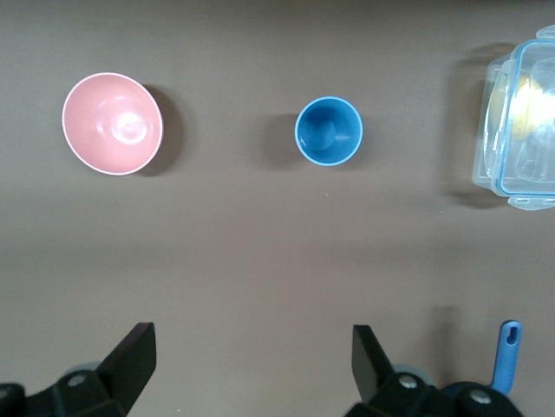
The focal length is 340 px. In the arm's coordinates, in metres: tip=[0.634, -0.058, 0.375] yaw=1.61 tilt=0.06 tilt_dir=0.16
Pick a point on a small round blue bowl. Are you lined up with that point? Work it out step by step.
Small round blue bowl: pixel (328, 126)
Going straight down, the gripper lands at: (268, 205)
Offset right in the image ≈ 0.093 m
Offset up in the image ≈ 0.122 m
Image right, in the arm's axes = (cos(yaw), sin(yaw)) = (cos(1.61), sin(1.61)) = (-0.039, 0.999)
Image up, in the arm's axes = (-sin(yaw), cos(yaw)) = (-0.999, -0.039)
Move = offset right * image right + offset up * image up = 0.093 * (-0.039, 0.999) + 0.122 * (-0.999, -0.039) = (-0.126, 0.088) m
New position = tip + move = (0.634, -0.058) + (-0.126, 0.088) = (0.508, 0.030) m
Distance to move = sqrt((-0.126)^2 + 0.088^2) = 0.154 m
Lined up (within 0.02 m)? 0.154 >= 0.02, so no
